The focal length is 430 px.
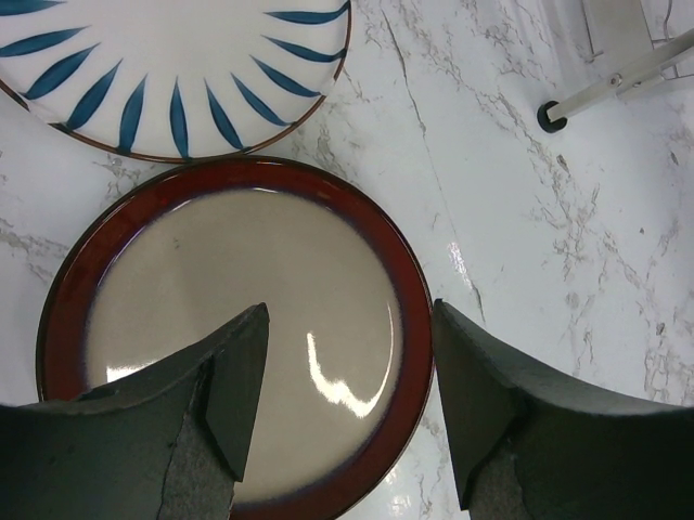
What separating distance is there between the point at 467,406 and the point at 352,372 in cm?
16.0

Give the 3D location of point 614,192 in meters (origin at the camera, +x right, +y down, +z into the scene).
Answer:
(0.213, -0.057, 0.343)

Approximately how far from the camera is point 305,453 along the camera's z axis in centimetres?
24.5

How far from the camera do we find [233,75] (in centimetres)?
24.2

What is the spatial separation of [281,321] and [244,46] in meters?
0.162

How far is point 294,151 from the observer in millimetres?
259

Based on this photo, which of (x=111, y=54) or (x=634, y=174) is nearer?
(x=111, y=54)

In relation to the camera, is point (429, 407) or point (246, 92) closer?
point (246, 92)

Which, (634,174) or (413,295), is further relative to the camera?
(634,174)

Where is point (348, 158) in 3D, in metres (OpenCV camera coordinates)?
(-0.003, -0.066, 0.270)

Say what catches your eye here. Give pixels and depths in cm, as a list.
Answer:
- maroon-rimmed beige plate [218,282]: 23.0 cm

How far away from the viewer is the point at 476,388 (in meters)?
0.097

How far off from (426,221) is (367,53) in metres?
0.118

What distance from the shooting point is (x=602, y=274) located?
0.332 m

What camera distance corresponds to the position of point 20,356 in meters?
0.205

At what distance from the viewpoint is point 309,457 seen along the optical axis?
245 mm

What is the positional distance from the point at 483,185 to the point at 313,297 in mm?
147

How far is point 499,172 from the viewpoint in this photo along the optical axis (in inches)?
12.09
